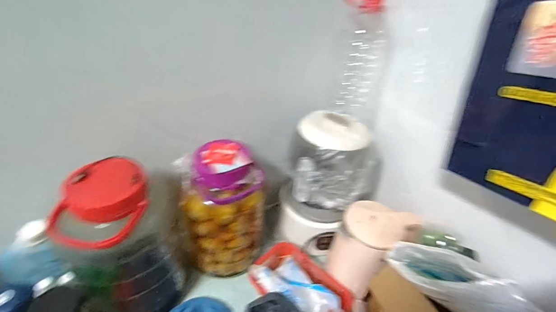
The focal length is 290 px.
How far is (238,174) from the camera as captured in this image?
587 millimetres

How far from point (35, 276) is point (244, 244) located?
458mm

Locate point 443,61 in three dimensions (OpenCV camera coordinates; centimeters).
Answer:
(34.9, -19.9, 60.4)

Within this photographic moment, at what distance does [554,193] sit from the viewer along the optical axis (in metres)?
0.35

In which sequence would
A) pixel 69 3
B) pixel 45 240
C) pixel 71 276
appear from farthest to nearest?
pixel 71 276 → pixel 45 240 → pixel 69 3

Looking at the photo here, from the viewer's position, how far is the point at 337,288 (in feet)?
2.25

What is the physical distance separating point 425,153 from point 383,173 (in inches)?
4.51

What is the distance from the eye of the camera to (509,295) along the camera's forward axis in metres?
0.42

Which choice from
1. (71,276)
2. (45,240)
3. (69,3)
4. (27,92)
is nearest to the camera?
(69,3)

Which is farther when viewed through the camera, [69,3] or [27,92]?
[27,92]

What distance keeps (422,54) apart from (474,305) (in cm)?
48.7

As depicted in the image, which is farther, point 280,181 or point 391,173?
point 280,181

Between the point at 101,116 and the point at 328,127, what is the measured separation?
866 millimetres

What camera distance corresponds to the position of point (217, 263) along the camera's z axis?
0.70m

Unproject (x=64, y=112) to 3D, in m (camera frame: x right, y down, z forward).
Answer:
(-0.646, -0.132, 0.871)

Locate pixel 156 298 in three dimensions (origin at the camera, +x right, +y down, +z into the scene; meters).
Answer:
(-0.259, 0.304, 0.612)

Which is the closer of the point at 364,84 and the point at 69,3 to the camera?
the point at 69,3

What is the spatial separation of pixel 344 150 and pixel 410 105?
0.21 meters

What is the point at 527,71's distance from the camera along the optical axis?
1.140ft

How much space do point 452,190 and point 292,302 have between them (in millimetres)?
426

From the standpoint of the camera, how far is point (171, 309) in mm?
663

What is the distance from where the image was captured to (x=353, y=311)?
66.7 centimetres

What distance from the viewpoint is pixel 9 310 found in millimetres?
577
